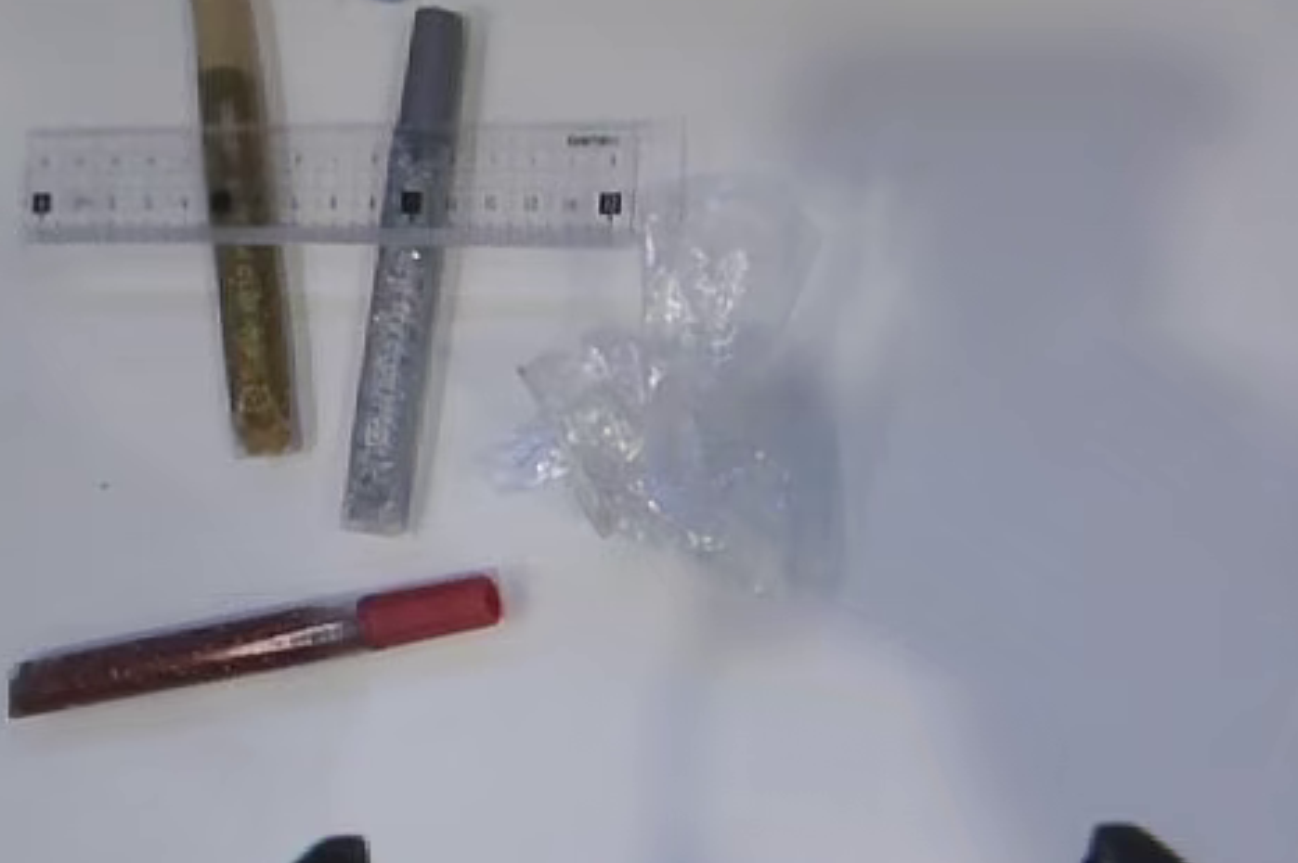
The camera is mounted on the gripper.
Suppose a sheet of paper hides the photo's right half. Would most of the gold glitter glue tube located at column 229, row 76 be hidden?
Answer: no
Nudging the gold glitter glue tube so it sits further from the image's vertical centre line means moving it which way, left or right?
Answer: left
